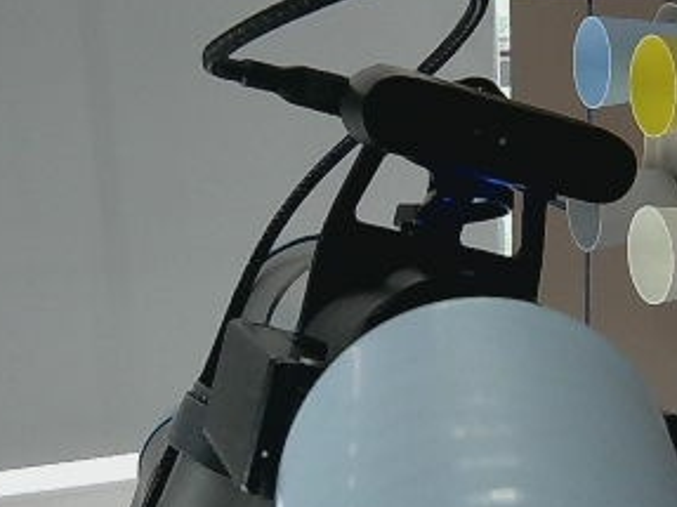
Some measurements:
Distance of pixel 41,178 from the lens (feet)?

It's roughly 6.1 feet from the lens.

In terms of distance to the camera, which is greater: pixel 8,64 or pixel 649,154?

The farther one is pixel 8,64.

Say the depth of pixel 590,484. Report lengths in feet.

Approximately 0.4 feet.

what is distance of pixel 20,88 to the camera
Report lengths in feet.

It's 5.9 feet away.

Which object lies further away from the lens, pixel 508,444 or pixel 102,321?

The more distant is pixel 102,321.

What is the direct line distance between pixel 508,444 and pixel 102,321 (feet)?

About 6.0 feet apart.

